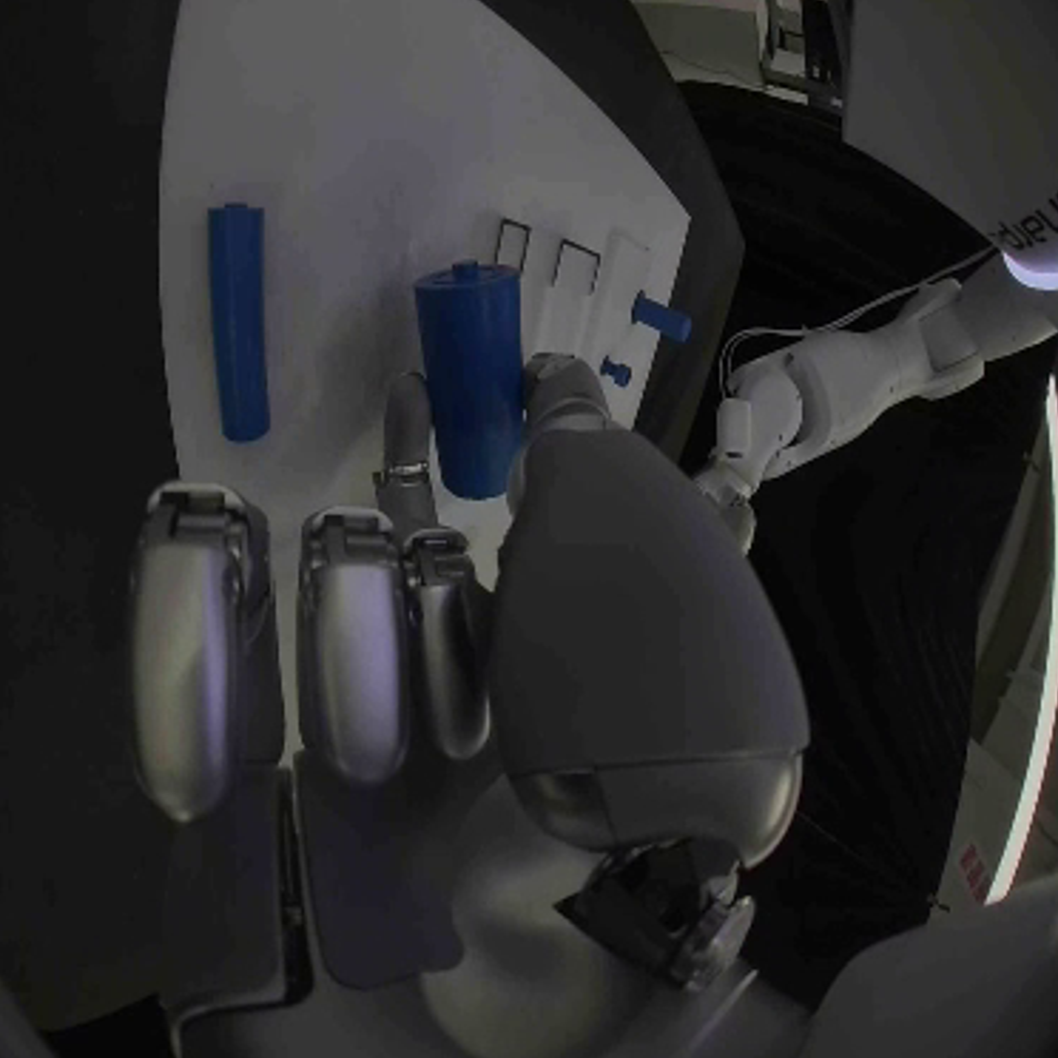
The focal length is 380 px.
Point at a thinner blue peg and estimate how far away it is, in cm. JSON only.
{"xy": [237, 319], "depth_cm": 8.1}
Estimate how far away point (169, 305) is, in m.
0.076
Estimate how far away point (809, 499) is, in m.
0.690
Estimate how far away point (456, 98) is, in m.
0.113
